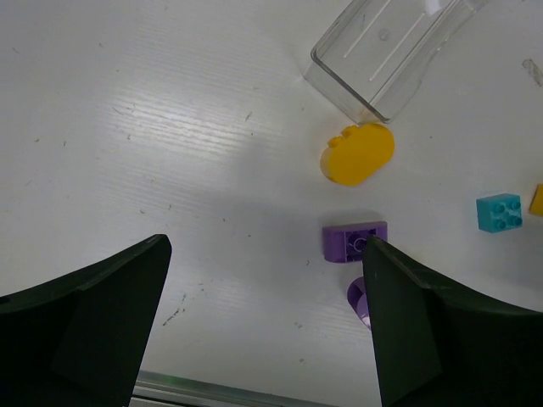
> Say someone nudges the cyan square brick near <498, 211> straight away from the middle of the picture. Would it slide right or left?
Right
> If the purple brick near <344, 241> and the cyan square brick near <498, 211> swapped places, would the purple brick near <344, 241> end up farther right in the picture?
Yes
